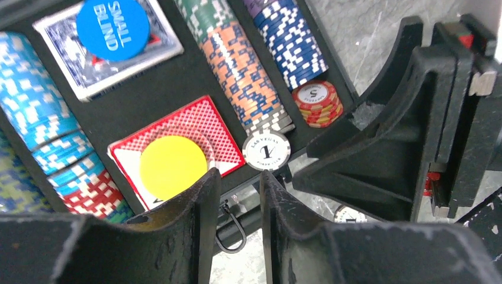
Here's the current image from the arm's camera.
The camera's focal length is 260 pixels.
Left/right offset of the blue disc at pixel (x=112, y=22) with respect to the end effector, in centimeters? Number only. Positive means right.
-9.4
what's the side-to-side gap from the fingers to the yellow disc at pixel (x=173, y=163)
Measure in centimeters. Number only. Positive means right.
-5.2
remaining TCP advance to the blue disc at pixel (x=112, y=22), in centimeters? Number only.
10.1
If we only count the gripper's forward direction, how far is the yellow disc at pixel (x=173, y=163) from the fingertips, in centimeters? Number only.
2.8
